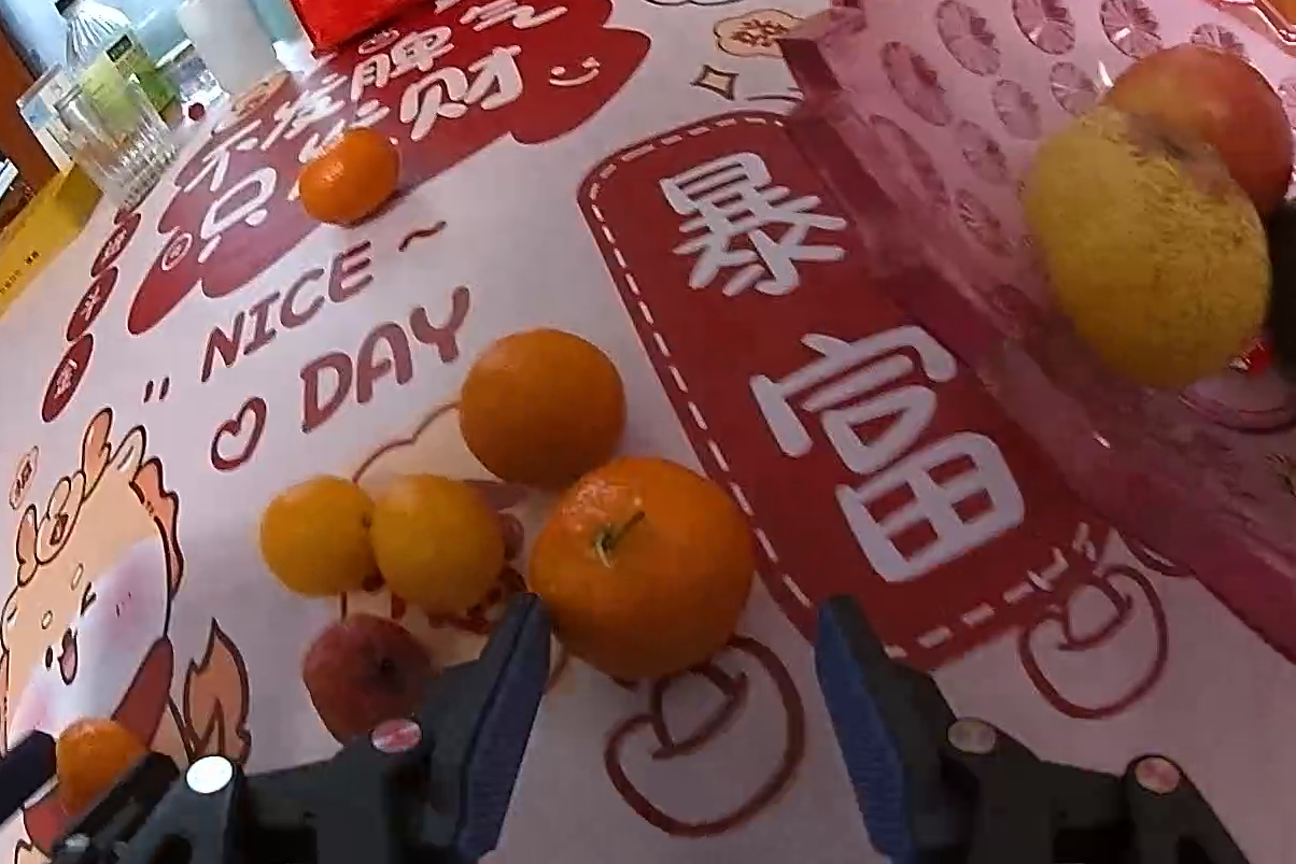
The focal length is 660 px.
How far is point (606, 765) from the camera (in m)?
0.132
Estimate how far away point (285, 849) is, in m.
0.060
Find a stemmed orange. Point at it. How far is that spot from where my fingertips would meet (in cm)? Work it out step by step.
Where the fingertips would meet: at (686, 618), depth ≈ 12.9 cm
Stemmed orange: at (641, 569), depth ≈ 11.7 cm
Forward = object depth - fingertip depth = 11.7 - 12.9 = -1.2 cm
Right of the fingertips ≈ -0.8 cm
Down from the fingertips ≈ -1.3 cm
Total distance = √(forward² + right² + down²) = √((-1.2)² + (-0.8)² + (-1.3)²) = 1.9 cm
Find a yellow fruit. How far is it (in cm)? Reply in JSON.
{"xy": [1142, 257], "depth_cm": 10.7}
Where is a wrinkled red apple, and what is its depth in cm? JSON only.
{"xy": [361, 670], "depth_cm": 12.6}
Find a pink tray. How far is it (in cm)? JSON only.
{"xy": [982, 18], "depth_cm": 17.6}
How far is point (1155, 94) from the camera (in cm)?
13.3
